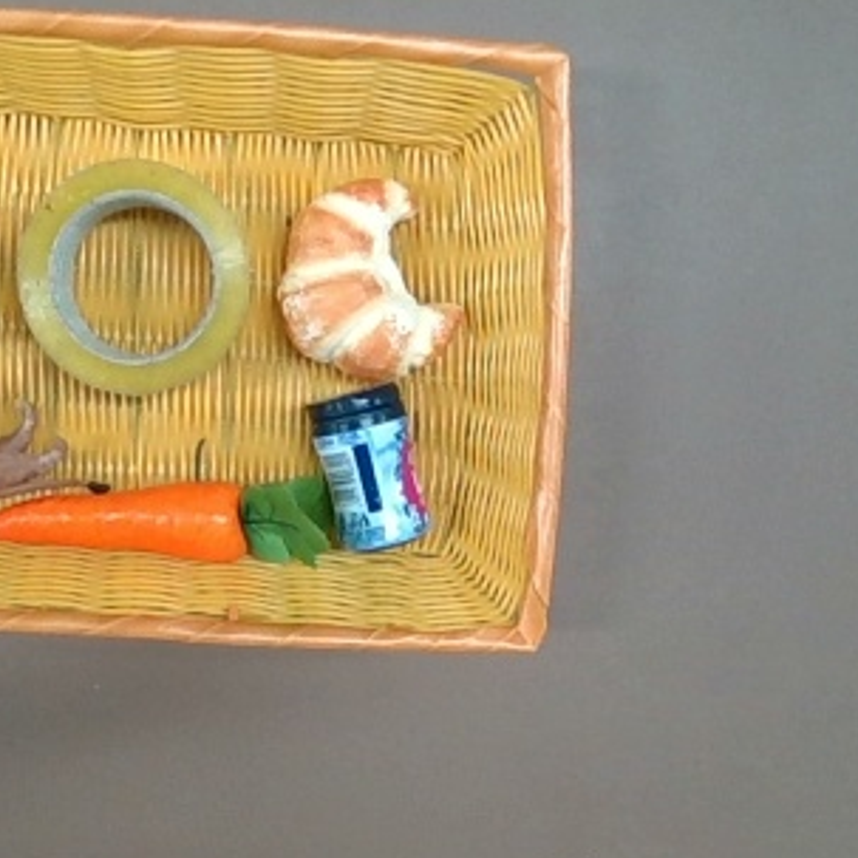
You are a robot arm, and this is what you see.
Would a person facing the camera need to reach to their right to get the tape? Yes
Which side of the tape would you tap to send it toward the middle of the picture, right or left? Left
